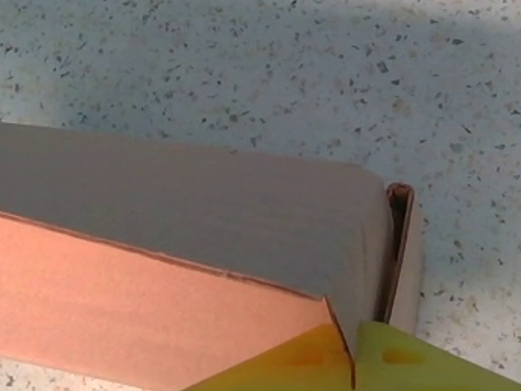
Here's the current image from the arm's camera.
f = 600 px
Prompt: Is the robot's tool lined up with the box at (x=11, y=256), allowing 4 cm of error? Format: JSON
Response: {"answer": false}

